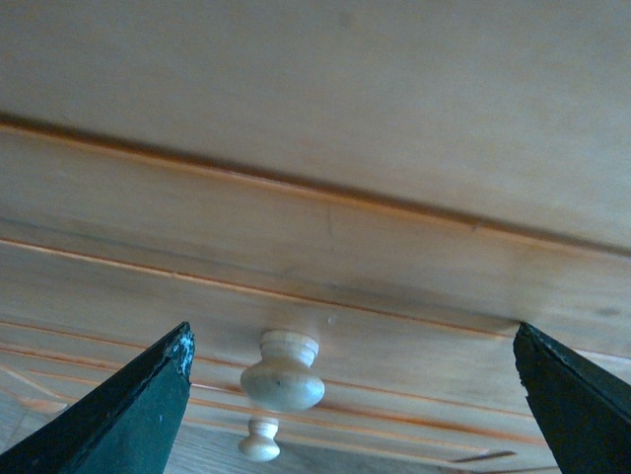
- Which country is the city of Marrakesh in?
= Marrakesh is in Morocco.
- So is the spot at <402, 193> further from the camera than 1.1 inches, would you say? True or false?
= True.
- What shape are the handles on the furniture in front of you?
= They are rounded, with a narrower neck behind a wider front.
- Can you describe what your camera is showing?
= A close, downward view of the front of a pale wooden piece of furniture with small wooden knobs, with two dark gripper fingers reaching in from the bottom corners.
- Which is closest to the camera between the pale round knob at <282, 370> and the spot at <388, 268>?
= spot at <388, 268>
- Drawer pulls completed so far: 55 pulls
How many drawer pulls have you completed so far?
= 55 pulls
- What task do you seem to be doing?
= Probably opening or closing a drawer
